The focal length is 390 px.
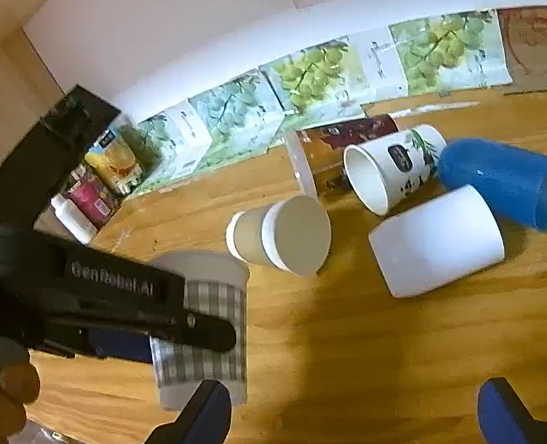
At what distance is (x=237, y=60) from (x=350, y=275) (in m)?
0.424

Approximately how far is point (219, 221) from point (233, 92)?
0.851 feet

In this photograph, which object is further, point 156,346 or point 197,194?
point 197,194

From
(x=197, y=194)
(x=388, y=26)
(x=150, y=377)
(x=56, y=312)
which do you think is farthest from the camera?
(x=197, y=194)

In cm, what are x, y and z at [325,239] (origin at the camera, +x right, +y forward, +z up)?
(4.8, 35.7, -1.6)

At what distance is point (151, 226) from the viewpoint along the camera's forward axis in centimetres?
59.2

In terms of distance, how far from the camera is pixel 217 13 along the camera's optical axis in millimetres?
542

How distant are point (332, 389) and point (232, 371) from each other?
0.099 metres

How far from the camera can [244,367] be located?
0.206 meters

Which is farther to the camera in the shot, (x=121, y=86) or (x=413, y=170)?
(x=121, y=86)

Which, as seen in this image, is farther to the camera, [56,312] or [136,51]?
[136,51]

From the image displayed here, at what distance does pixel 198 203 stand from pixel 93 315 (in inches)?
17.23

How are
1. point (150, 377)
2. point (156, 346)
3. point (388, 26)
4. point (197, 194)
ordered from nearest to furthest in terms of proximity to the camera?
1. point (156, 346)
2. point (150, 377)
3. point (388, 26)
4. point (197, 194)

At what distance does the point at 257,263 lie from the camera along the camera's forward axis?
14.76 inches

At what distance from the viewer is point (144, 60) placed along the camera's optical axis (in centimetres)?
63.2

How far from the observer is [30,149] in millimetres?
134

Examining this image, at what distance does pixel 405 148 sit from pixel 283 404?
0.238m

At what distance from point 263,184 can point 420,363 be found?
32.7 cm

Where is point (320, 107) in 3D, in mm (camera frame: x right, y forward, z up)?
(69, 611, 185)

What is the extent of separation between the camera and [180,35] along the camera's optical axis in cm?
58.3

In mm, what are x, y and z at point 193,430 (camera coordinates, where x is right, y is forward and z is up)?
(-22, 87, -51)

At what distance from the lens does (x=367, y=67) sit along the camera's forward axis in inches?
21.46

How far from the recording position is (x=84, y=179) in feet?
2.227
